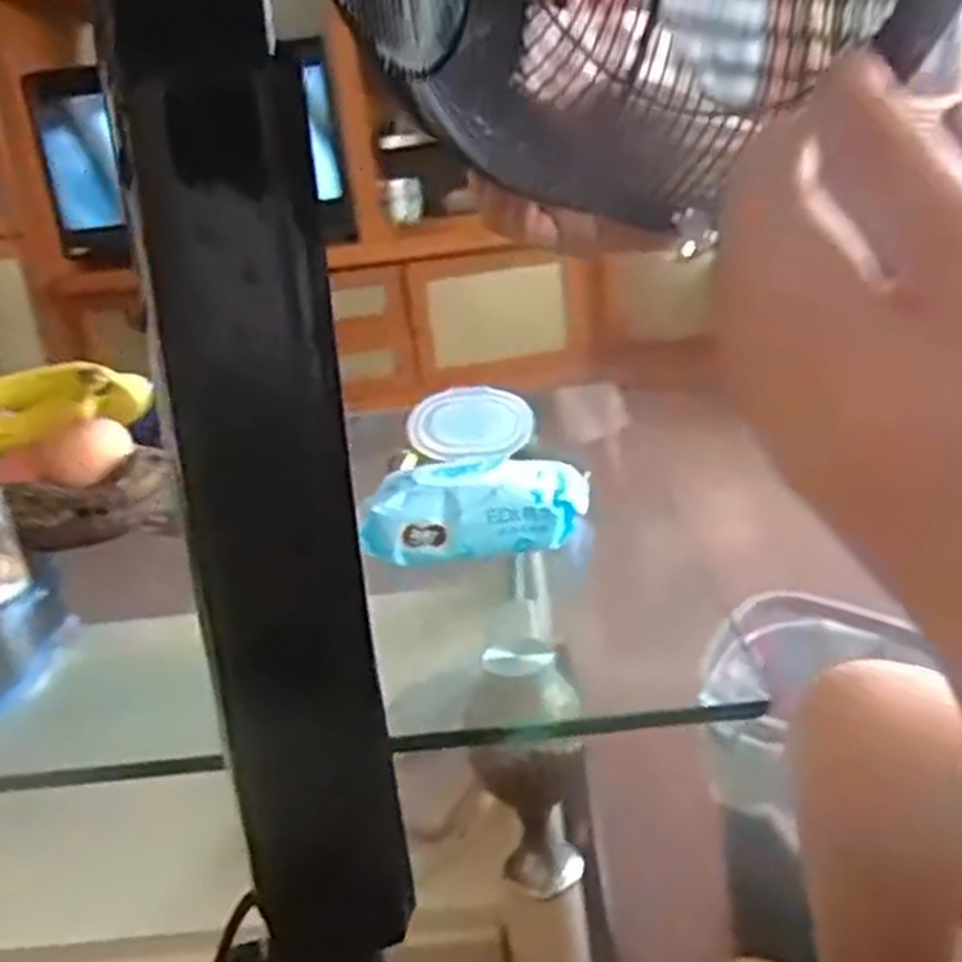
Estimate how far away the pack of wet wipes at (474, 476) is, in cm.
80.2
